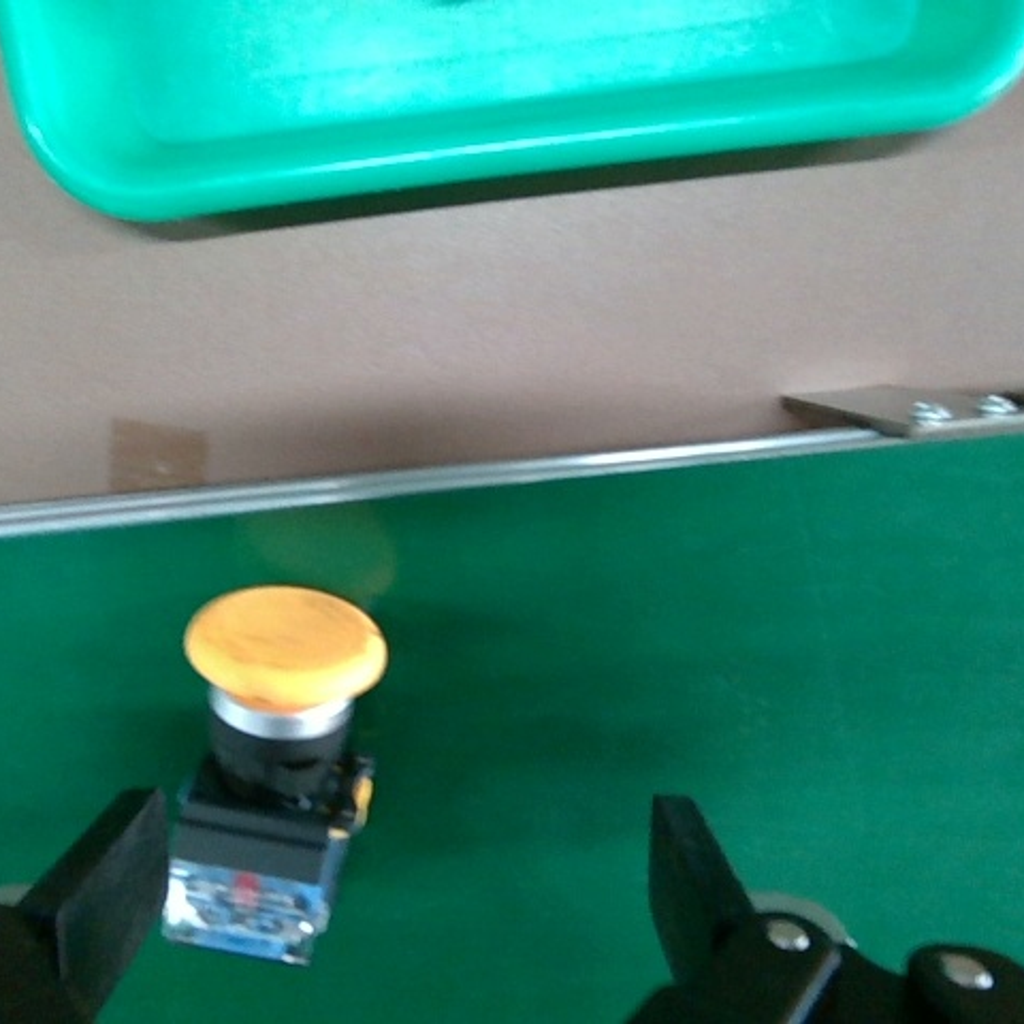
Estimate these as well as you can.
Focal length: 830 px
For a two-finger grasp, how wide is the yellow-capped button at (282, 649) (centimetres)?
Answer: About 4.0 centimetres.
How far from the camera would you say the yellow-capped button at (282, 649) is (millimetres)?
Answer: Estimated at 166 millimetres.
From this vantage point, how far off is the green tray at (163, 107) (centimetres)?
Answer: 22.3 centimetres from the camera.
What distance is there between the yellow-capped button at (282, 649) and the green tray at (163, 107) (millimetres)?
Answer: Straight line: 156 millimetres.
